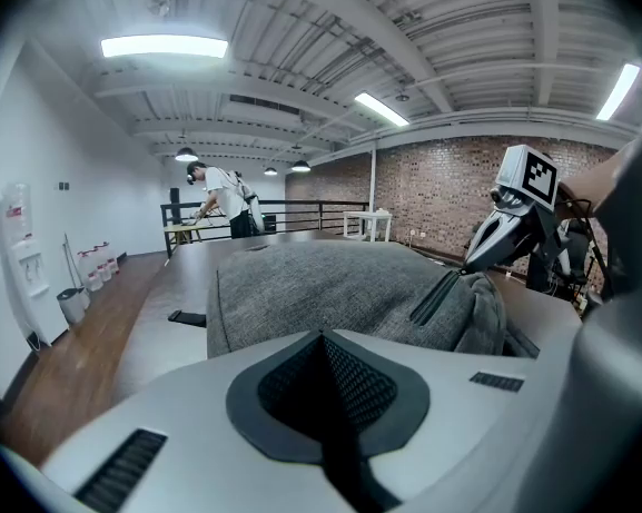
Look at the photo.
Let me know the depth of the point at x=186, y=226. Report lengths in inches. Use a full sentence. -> The point at x=186, y=226 appears at a camera distance of 67.1 inches.
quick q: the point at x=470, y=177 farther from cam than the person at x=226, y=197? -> Yes.
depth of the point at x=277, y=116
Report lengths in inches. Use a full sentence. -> The point at x=277, y=116 has a depth from the camera of 103.8 inches.
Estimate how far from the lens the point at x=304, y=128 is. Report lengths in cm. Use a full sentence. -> The range from the camera to the point at x=304, y=128 is 333.7 centimetres.
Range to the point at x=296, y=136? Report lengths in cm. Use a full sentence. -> From the lens, the point at x=296, y=136 is about 412.7 centimetres away.
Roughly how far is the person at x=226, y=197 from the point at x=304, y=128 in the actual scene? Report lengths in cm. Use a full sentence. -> As the crow flies, the person at x=226, y=197 to the point at x=304, y=128 is 304.7 centimetres.
